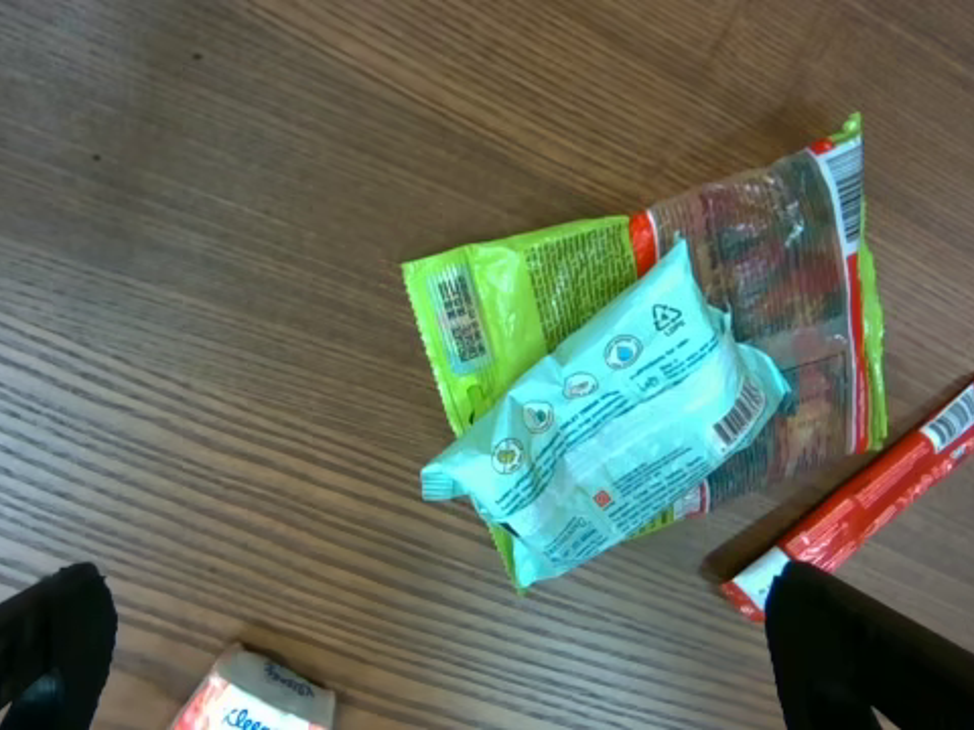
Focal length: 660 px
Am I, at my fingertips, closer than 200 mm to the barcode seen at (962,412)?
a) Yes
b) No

b

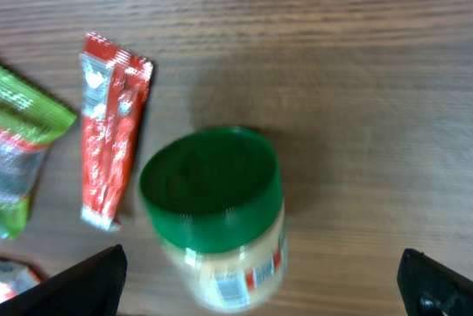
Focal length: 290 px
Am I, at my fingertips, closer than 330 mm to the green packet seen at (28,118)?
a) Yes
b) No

a

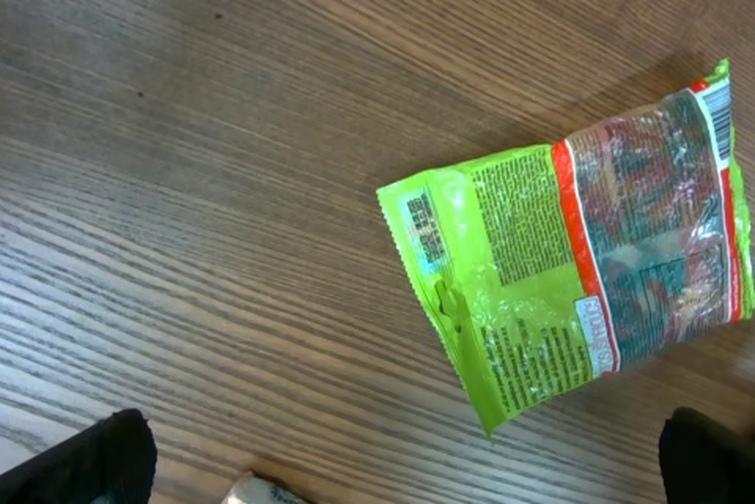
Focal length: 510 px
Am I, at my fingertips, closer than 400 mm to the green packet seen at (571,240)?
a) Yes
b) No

a

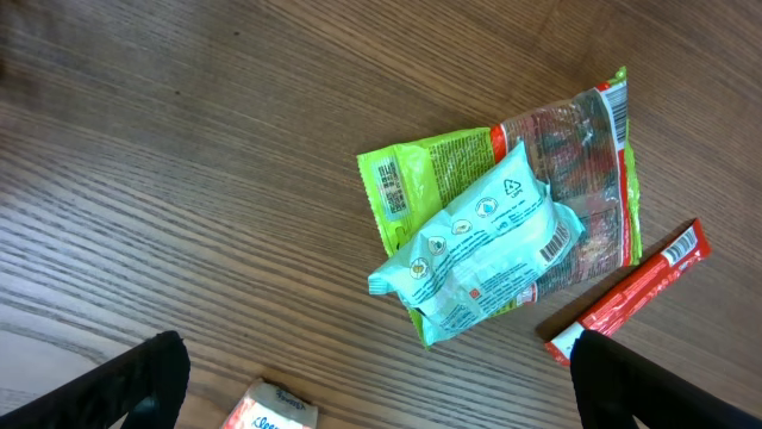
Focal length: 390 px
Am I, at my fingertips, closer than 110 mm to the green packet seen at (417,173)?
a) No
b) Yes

a

